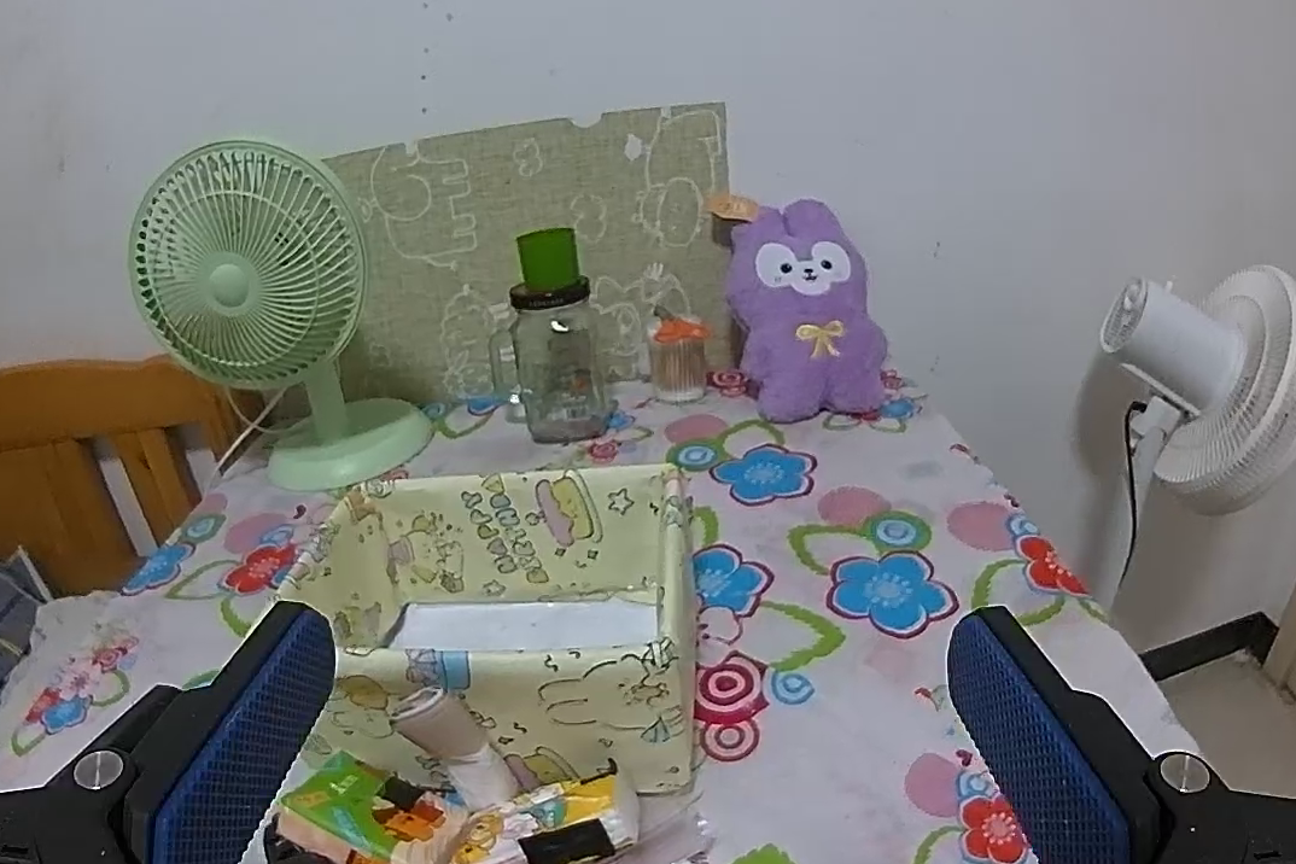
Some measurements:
Input: Tell me how far into the scene the fan at x=246, y=245 sits, measured from the camera.
[A] 50.8 centimeters
[B] 110.7 centimeters
Output: [A] 50.8 centimeters
Input: Jaw opening for the plush toy at x=797, y=278?
[A] 18.4 centimeters
[B] 11.7 centimeters
[C] 45.2 centimeters
[D] 28.8 centimeters
Output: [B] 11.7 centimeters
Input: What is the depth value of the plush toy at x=797, y=278?
[A] 66.3 centimeters
[B] 131.9 centimeters
Output: [A] 66.3 centimeters
Input: Depth of the cloth at x=842, y=540 from the viewer?
[A] 17.4 centimeters
[B] 28.9 centimeters
[C] 10.4 centimeters
[D] 48.0 centimeters
Output: [D] 48.0 centimeters
Input: Give an estimate of the distance between the plush toy at x=797, y=278 and the cloth at x=842, y=540.
[A] 47.7 centimeters
[B] 27.4 centimeters
Output: [B] 27.4 centimeters
